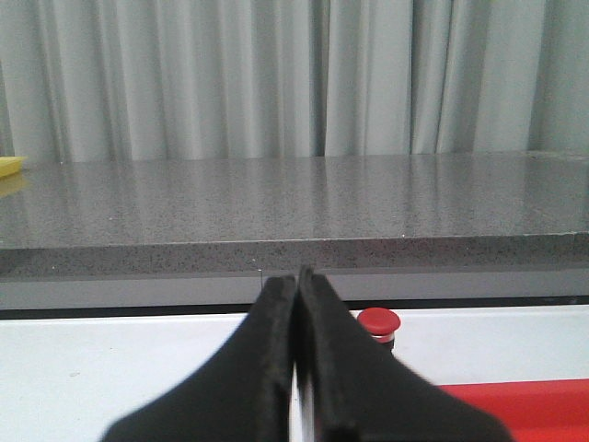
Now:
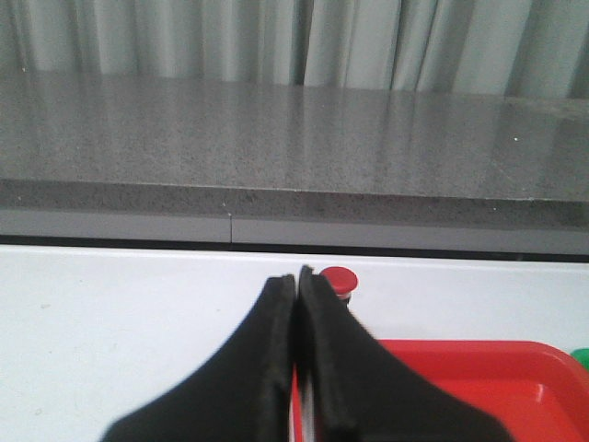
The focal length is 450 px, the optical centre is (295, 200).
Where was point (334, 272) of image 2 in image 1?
[371, 312]
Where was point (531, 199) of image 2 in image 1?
[574, 233]
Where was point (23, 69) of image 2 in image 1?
[61, 162]
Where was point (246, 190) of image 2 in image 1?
[275, 243]
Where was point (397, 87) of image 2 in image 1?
[416, 151]
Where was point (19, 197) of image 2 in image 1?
[52, 266]
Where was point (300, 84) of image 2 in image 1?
[321, 155]
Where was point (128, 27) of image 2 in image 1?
[158, 116]
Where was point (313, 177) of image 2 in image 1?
[342, 227]
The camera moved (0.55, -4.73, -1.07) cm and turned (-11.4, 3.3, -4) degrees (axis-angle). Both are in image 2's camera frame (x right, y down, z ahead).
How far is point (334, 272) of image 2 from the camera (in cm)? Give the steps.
Same point in image 1: (371, 312)
Lens distortion: small
Without the rotation = (371, 312) rotated by (11.4, -3.3, 4) degrees = (338, 224)
Parallax in y = 224 - 272 = -48 px
Pixels from centre = 224 - 200 = 24 px
Depth = (focal length * move down - pixels from centre * move ahead) / parallax = (450 * (-4.73) - 24 * (-1.07)) / (-48) = (-2128.5 - (-25.68)) / (-48) = -2102.82 / (-48) = 43.8 cm
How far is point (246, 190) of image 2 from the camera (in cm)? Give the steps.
Same point in image 1: (275, 243)
Lens distortion: small
Without the rotation = (275, 243) rotated by (11.4, -3.3, 4) degrees = (249, 151)
Parallax in y = 151 - 190 = -39 px
Pixels from centre = 151 - 200 = -49 px
Depth = (focal length * move down - pixels from centre * move ahead) / parallax = (450 * (-4.73) - (-49) * (-1.07)) / (-39) = (-2128.5 - 52.43) / (-39) = -2180.93 / (-39) = 55.9 cm
